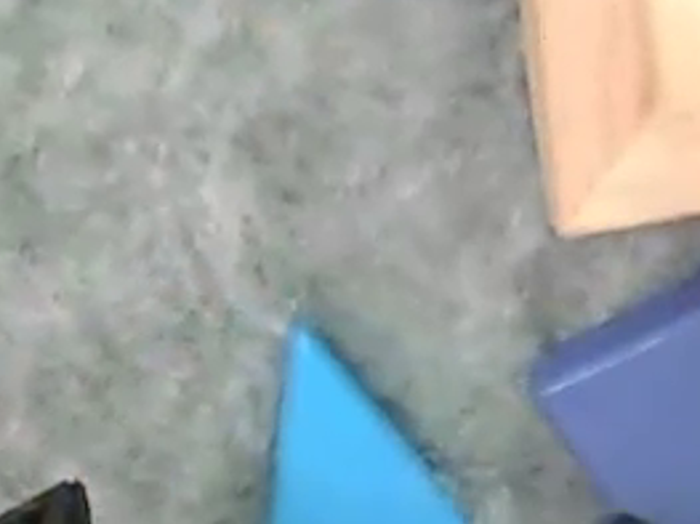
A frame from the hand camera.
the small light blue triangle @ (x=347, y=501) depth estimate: 14.9 centimeters.
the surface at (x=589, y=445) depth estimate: 15.0 centimeters.
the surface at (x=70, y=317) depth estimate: 14.5 centimeters.
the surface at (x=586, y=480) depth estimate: 16.0 centimeters.
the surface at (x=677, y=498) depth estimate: 15.4 centimeters.
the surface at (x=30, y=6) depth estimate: 12.9 centimeters.
